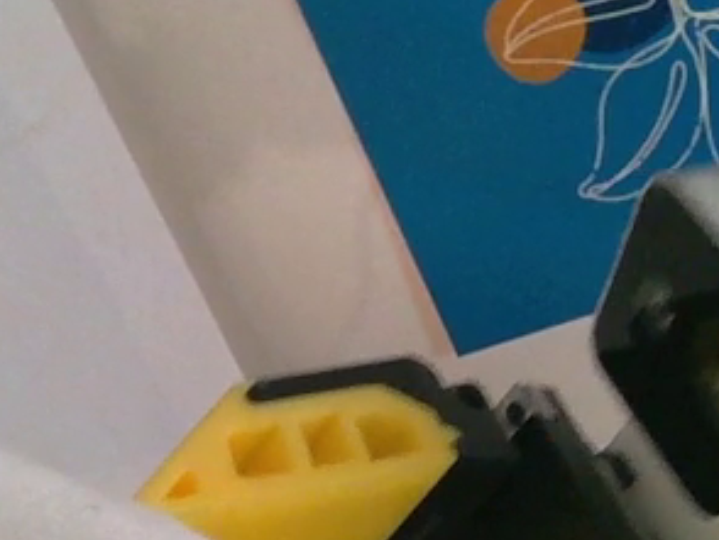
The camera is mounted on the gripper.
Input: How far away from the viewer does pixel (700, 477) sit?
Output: 15.2 centimetres
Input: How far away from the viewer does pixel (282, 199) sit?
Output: 69.8 centimetres
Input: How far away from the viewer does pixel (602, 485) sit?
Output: 17.4 centimetres
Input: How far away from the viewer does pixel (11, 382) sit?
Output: 46.7 centimetres
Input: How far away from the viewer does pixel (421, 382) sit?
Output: 18.2 centimetres
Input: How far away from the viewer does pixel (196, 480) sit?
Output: 15.6 centimetres
